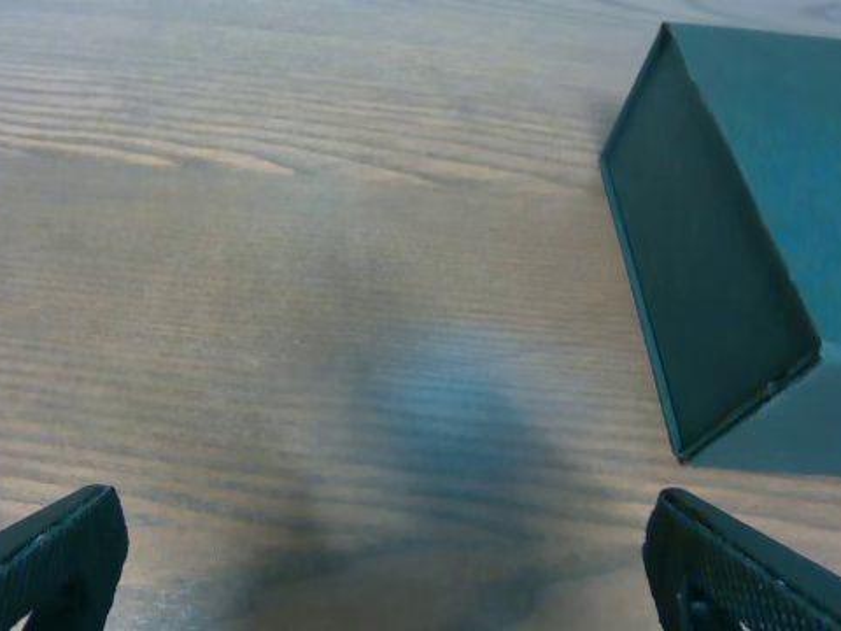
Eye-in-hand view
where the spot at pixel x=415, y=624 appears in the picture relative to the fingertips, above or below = below
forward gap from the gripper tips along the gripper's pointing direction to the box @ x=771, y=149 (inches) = 5.6
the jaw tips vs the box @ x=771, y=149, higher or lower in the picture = lower
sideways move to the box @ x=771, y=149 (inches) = right: 5.6
